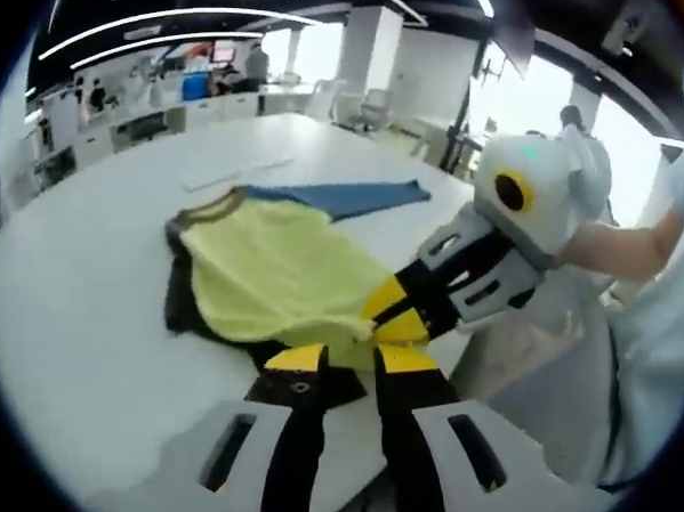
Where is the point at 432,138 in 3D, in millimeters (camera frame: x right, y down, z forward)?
(894, -1162, 2087)

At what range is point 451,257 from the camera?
0.500ft

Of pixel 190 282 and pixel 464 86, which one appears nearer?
pixel 190 282

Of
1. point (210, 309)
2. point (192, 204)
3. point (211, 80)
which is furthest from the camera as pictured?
point (211, 80)

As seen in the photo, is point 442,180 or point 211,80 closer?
point 442,180

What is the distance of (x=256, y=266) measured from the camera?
12.65 inches

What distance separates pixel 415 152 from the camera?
7.141 feet

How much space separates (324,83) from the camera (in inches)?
84.57

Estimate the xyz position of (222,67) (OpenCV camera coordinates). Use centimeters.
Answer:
(-248.3, -375.3, 333.4)

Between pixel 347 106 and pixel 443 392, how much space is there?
157.29 inches

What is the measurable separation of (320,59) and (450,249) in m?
7.07

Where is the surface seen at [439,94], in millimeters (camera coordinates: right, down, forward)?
(1968, -3285, 3839)

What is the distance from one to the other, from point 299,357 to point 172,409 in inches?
7.98

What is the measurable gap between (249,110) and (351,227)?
2428mm

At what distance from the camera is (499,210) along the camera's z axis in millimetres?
123

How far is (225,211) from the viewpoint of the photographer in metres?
0.40

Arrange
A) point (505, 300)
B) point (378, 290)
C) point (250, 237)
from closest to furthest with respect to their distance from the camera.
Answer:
1. point (505, 300)
2. point (378, 290)
3. point (250, 237)

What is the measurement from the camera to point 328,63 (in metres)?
4.82

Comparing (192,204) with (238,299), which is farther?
(192,204)

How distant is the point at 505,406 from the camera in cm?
20.3

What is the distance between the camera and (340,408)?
0.665 ft

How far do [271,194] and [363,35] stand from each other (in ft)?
15.17

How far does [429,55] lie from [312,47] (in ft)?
11.15
